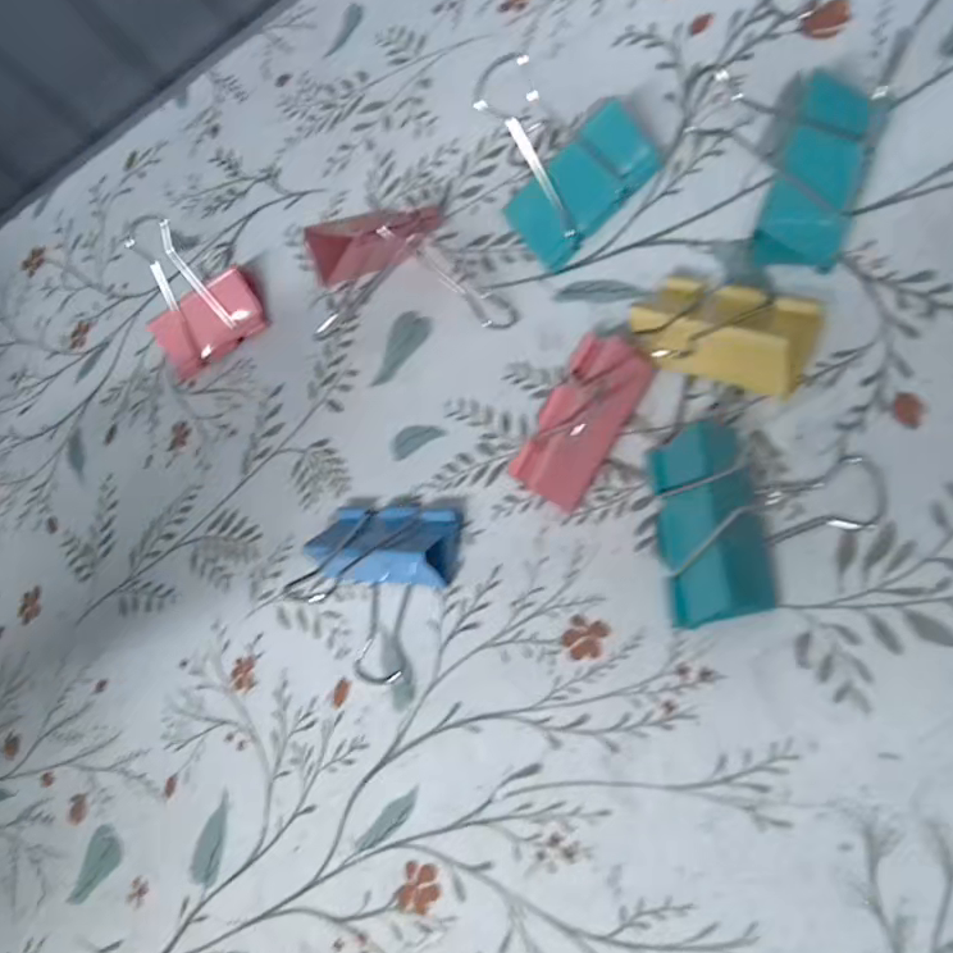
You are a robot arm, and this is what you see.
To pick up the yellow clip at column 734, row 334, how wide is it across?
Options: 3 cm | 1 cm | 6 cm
3 cm
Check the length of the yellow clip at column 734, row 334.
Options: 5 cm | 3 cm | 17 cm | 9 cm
5 cm
